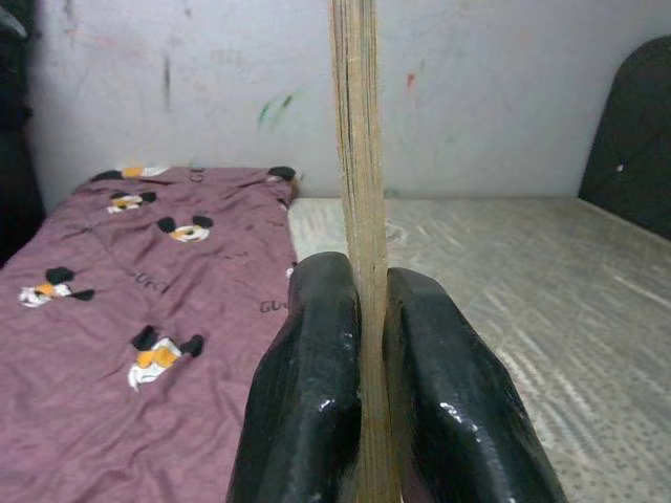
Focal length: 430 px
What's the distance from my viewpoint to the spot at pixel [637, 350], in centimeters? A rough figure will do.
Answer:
About 77cm.
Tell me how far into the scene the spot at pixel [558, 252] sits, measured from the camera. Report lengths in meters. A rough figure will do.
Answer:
About 1.15m.
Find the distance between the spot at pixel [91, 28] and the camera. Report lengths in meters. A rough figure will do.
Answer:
About 1.13m.
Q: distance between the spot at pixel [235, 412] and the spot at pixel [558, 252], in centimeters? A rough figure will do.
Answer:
About 96cm.
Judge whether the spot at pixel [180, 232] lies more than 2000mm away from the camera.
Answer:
No.
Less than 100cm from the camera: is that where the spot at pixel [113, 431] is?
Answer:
Yes.
